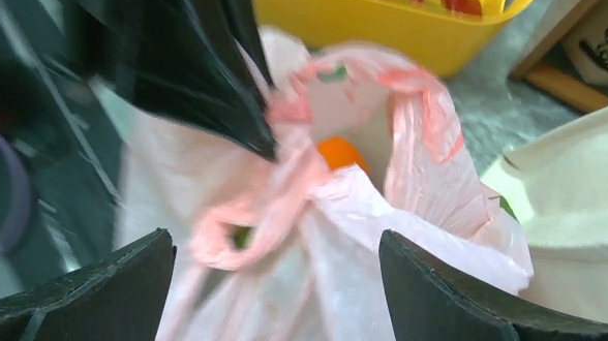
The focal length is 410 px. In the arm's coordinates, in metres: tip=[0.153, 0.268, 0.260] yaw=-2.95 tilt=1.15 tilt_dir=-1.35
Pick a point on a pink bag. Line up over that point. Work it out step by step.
Pink bag: at (312, 239)
Spot straight below the gripper: (288, 258)
Offset right in the picture ≈ 0.013 m
Offset up in the picture ≈ 0.009 m
Picture right, in the arm's axes = (cos(yaw), sin(yaw)) = (cos(-2.95), sin(-2.95)) = (-0.982, -0.190)
Picture up, in the arm's axes = (-sin(yaw), cos(yaw)) = (0.190, -0.982)
Move = offset right * picture right + offset up * picture up = 0.013 * (-0.982, -0.190) + 0.009 * (0.190, -0.982) = (-0.011, -0.011) m
New position = tip + move = (0.153, 0.268) + (-0.011, -0.011) = (0.142, 0.257) m
Distance to move = sqrt((-0.011)^2 + (-0.011)^2) = 0.016 m
Already lined up (within 0.02 m)? 0.016 < 0.02, so yes
